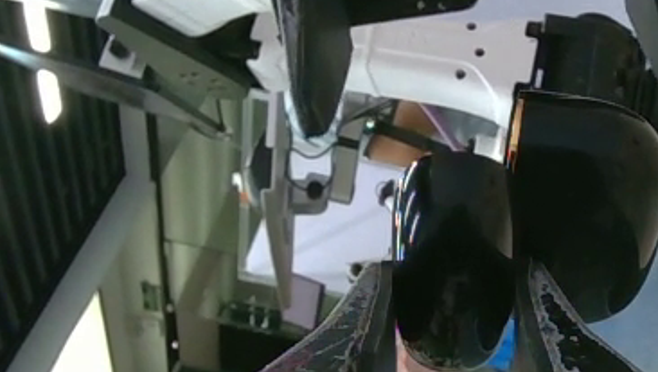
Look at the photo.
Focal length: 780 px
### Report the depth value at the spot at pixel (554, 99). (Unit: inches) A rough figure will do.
about 5 in

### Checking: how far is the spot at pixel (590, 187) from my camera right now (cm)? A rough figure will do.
about 13 cm

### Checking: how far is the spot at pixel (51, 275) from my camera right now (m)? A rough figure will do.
about 4.62 m

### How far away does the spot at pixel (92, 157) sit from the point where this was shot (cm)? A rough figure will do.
about 469 cm

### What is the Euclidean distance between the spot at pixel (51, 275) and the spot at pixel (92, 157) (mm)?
about 683 mm

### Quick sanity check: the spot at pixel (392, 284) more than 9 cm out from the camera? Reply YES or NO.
YES

